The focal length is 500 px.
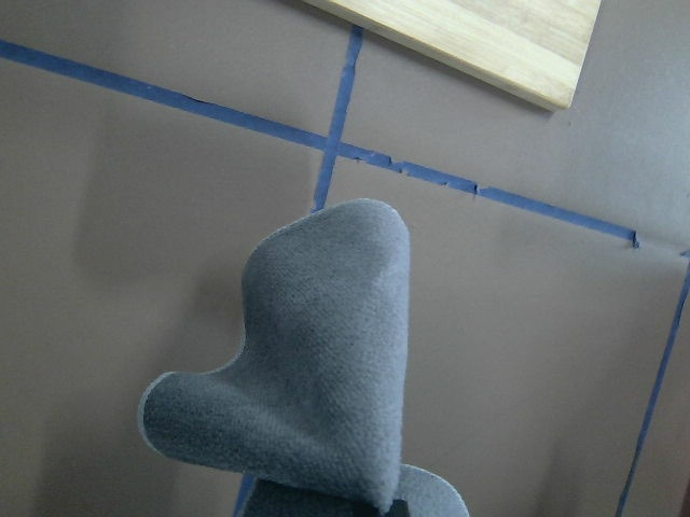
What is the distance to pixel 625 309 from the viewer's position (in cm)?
47.9

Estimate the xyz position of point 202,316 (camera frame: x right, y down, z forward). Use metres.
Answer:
(-0.100, 0.038, 0.350)

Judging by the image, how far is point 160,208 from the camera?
0.33 m

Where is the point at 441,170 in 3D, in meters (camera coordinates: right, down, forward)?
(0.075, -0.071, 0.394)

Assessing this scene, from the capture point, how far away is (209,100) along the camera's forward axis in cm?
33.2

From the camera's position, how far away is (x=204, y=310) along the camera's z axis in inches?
13.78

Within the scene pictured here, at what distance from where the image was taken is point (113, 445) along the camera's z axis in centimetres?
34.3

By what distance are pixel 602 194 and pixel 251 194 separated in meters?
0.31

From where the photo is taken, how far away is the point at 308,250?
0.22 m

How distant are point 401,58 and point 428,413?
11.21 inches

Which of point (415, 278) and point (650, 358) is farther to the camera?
point (650, 358)

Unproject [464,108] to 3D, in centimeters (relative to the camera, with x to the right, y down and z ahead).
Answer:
(9.3, -12.0, 39.3)

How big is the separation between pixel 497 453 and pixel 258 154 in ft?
1.10

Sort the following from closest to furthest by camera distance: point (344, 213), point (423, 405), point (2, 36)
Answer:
point (344, 213) < point (2, 36) < point (423, 405)

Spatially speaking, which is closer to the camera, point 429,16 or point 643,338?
point 429,16

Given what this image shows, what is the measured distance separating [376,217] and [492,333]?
0.781ft

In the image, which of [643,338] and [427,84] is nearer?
[427,84]

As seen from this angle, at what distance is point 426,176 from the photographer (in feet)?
1.28

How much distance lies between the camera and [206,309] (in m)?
0.35

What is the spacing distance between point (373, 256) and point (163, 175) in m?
0.18

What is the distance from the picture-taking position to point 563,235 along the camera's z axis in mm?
442

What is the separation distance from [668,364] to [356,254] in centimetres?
44.8

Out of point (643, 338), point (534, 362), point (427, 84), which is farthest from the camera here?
point (643, 338)
